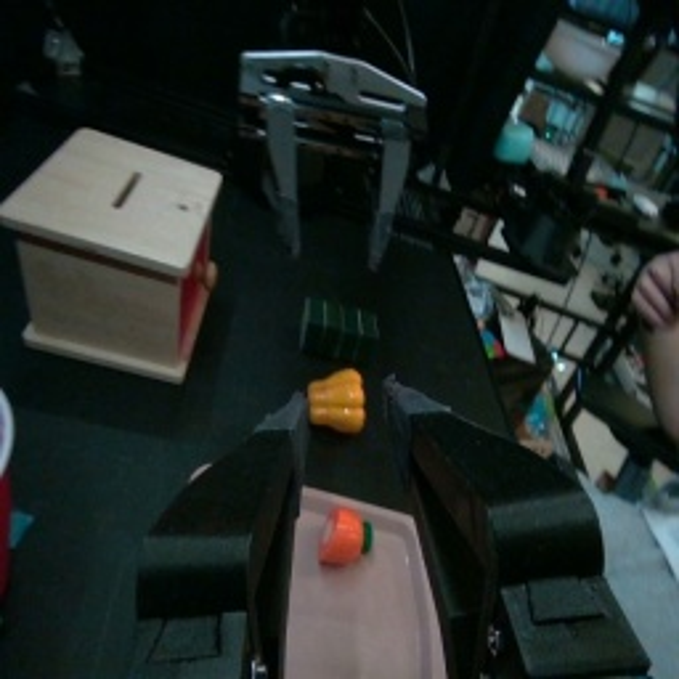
Q1. The tray and the yellow pepper at (335, 401): which is further from the camera?
[a] the tray [b] the yellow pepper
A1. b

Q2. The orange pepper at (346, 537) and the small dark green block: which is further from the camera?
[a] the small dark green block [b] the orange pepper
A2. a

Q3. Determine whether the orange pepper at (346, 537) is wider than 1.6 cm.
[a] Yes [b] No
A3. a

